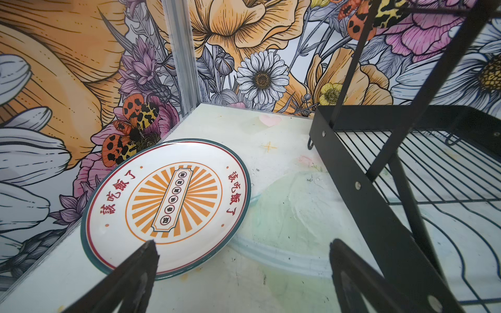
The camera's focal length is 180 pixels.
Q1. Suppose a toy car drives from the rack at (392, 154) straight to the photo's left side. Does it have to cross the middle of the photo?
A1. Yes.

Q2. In a horizontally flipped, selfie-style version of this photo, is the rack at (392, 154) on the left or right?
A2. Left.

